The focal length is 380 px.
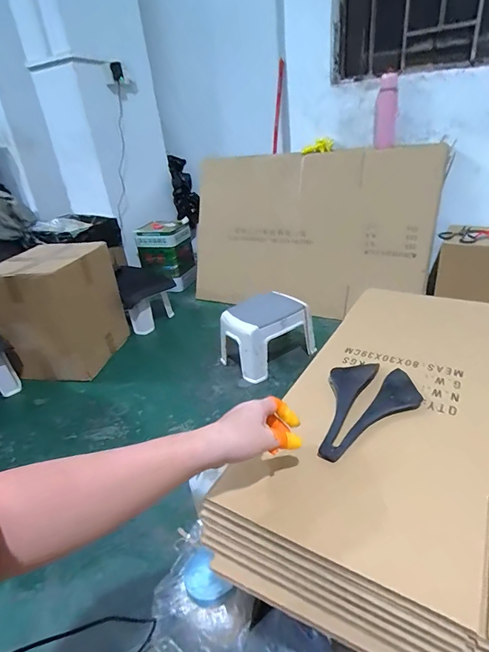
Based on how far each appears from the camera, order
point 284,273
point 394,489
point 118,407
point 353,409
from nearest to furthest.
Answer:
point 394,489 → point 353,409 → point 118,407 → point 284,273

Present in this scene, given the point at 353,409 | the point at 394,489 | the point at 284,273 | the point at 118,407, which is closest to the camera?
the point at 394,489

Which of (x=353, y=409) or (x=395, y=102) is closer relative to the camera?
(x=353, y=409)

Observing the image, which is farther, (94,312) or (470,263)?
(94,312)

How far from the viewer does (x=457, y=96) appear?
1.335 m

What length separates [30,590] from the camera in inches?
30.13

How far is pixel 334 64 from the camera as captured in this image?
1509mm

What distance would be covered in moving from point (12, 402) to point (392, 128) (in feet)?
5.690

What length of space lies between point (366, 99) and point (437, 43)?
30.2cm

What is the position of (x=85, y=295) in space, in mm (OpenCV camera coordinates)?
(-596, -115, 1431)

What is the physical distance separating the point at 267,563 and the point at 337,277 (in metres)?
1.337

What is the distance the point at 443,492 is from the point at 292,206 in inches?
53.57

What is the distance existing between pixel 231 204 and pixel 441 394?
1360 mm

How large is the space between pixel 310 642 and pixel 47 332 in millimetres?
1287

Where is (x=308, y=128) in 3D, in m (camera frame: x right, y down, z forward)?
(0.272, -0.841, 1.624)

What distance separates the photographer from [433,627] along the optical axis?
347mm

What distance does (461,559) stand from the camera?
0.425m

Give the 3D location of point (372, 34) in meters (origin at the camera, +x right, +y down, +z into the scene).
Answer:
(0.496, -1.130, 1.477)

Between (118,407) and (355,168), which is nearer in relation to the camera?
(118,407)

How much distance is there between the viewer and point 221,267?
1.812 m

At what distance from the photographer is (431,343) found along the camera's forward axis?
2.364 feet

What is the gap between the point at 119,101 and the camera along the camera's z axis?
1.802 meters

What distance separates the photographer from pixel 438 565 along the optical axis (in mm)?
427
